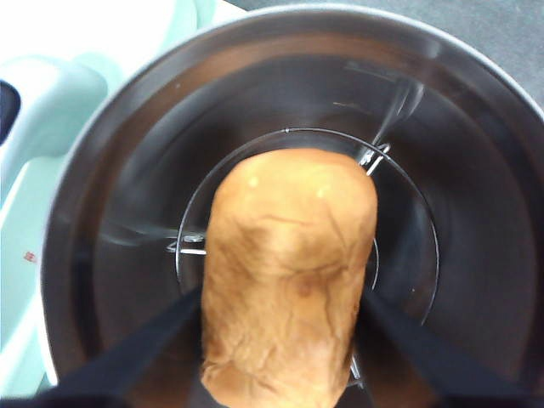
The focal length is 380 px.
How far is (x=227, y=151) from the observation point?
0.137 metres

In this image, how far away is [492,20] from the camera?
237 mm

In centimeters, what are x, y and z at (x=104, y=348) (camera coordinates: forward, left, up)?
(11.7, 5.3, -4.4)

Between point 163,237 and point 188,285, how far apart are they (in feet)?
0.067

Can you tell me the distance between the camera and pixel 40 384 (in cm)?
18.8

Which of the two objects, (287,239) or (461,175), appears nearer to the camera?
(287,239)

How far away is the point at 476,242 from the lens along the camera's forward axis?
0.405 feet

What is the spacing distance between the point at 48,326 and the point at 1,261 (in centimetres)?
6.6

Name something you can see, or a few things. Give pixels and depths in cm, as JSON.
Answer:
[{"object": "orange-brown potato", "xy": [290, 272], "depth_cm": 9.1}, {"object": "steel bowl", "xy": [127, 170], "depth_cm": 11.4}]

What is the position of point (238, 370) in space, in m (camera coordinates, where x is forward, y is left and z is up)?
(0.098, 0.010, -0.043)

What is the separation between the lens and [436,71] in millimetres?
102

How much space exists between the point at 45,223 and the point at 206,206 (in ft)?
0.177

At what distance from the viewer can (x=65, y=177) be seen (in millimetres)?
101

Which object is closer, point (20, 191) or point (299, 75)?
point (299, 75)

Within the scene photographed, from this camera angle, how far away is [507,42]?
0.237 m

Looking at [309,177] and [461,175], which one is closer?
[309,177]

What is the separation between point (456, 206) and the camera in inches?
4.99

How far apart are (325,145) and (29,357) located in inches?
6.34
